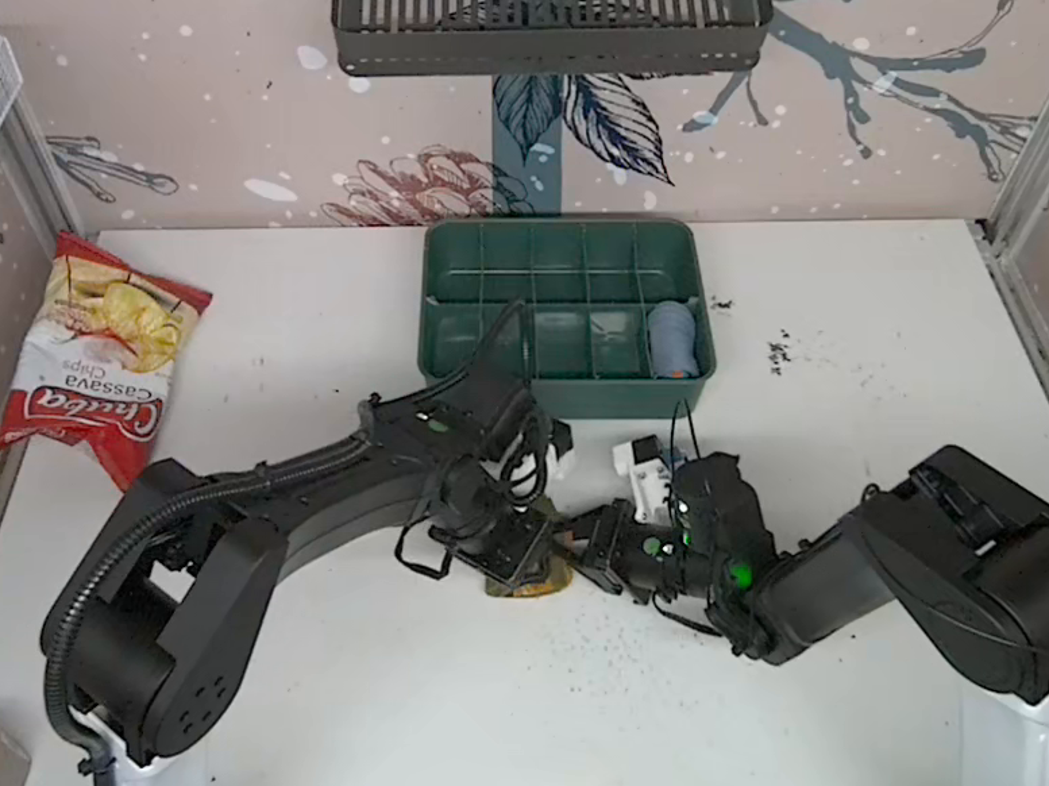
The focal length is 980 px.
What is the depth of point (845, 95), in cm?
113.1
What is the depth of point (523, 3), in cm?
107.4
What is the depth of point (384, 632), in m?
0.90
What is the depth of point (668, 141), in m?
1.18
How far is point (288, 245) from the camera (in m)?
1.25
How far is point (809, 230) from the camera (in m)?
1.25
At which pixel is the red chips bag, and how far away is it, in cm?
(108, 332), 105.3 cm
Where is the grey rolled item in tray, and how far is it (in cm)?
(671, 330), 104.0 cm
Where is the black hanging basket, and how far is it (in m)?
(404, 8), 0.947 m
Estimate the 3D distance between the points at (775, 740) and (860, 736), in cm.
7.4
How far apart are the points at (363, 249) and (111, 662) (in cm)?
80.2
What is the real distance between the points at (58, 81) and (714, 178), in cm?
76.8
